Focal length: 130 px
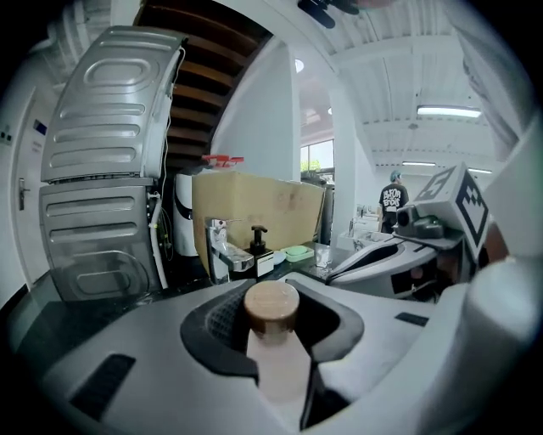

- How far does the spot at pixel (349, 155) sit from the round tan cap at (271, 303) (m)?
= 1.67
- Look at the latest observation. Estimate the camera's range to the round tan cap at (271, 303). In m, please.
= 0.07
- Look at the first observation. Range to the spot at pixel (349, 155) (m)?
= 1.25
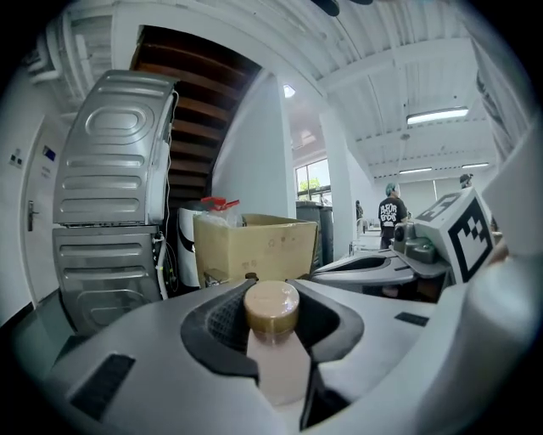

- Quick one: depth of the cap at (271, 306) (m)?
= 0.07
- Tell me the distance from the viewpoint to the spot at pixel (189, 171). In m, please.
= 1.62
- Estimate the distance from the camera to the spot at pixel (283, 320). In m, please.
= 0.06
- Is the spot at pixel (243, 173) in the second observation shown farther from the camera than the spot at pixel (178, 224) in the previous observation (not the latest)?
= Yep.
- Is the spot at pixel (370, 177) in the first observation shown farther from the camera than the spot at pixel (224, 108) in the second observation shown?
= Yep.
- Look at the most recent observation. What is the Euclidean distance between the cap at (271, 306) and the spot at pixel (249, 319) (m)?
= 0.02
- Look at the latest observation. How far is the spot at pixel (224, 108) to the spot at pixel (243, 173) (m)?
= 0.91
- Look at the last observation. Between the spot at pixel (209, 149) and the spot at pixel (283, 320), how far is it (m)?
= 2.05
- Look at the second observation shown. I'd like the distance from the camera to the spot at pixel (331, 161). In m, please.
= 1.46
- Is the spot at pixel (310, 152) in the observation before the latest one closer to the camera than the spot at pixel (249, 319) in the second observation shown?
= Nope.
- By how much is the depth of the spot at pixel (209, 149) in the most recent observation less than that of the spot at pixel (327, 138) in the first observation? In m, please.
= 1.75
